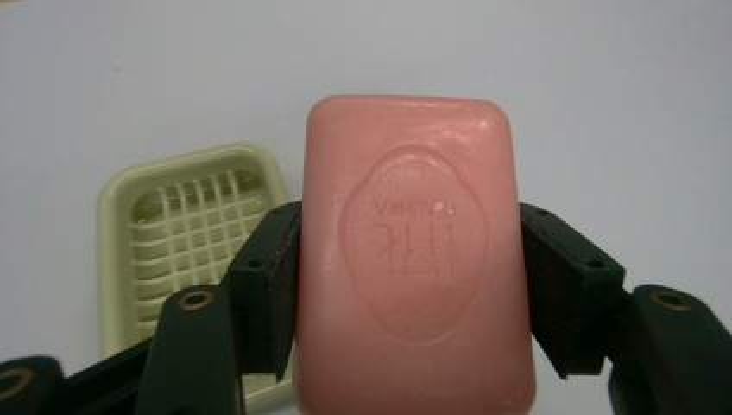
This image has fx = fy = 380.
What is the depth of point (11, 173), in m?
0.211
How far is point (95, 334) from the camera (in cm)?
17.8
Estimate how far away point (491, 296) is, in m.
0.078
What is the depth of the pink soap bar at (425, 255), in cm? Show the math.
Real span ≈ 4.8 cm
Opposite edges: (301, 255), (522, 255)
Span in the image = 522 - 301 = 221 px
Depth = focal length · real span / span in the image = 380 · 4.8 / 221 = 8.3 cm
